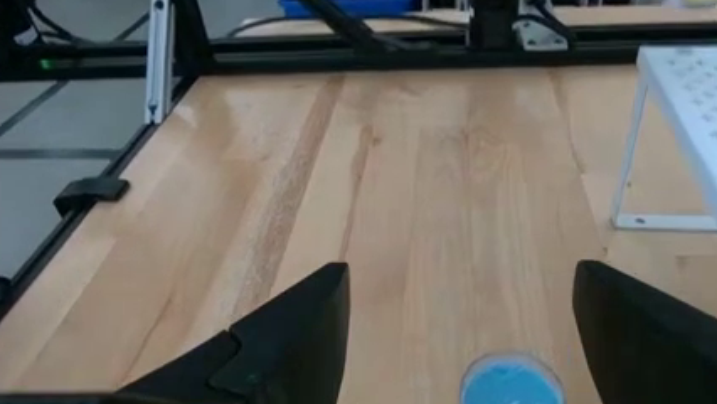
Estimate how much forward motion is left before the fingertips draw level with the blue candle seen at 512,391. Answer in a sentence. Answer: The along-axis distance from the fingertips to the blue candle seen at 512,391 works out to 12 cm.
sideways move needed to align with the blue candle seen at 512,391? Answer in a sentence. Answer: The left/right gap between the gripper fingers and the blue candle seen at 512,391 measures 4 cm to the right.
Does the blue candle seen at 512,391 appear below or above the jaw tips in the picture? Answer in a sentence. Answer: The blue candle seen at 512,391 appears below the jaw tips in the picture.
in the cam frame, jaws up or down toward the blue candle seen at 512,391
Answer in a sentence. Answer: In this camera frame, the fingers aim at the blue candle seen at 512,391 once they move down.
